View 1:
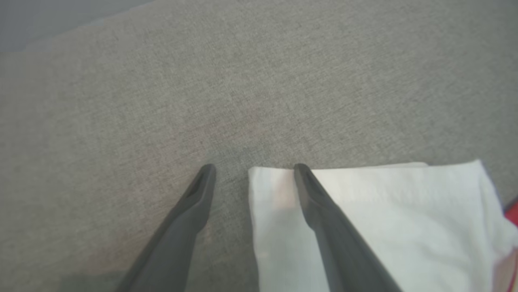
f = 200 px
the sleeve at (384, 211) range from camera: 0.102m.
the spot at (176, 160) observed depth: 0.091m.
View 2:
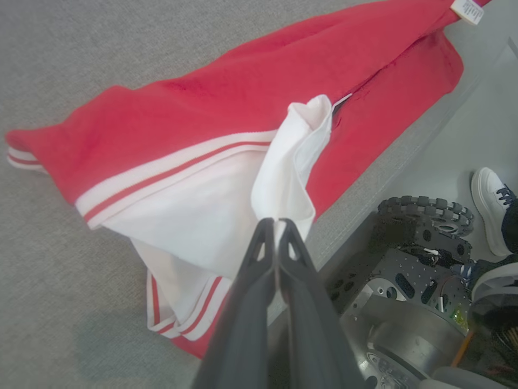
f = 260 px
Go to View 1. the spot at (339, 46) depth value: 0.123m.
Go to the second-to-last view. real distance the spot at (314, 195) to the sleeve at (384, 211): 0.051m.
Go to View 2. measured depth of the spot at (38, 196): 0.170m.
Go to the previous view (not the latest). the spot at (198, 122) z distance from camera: 0.097m.
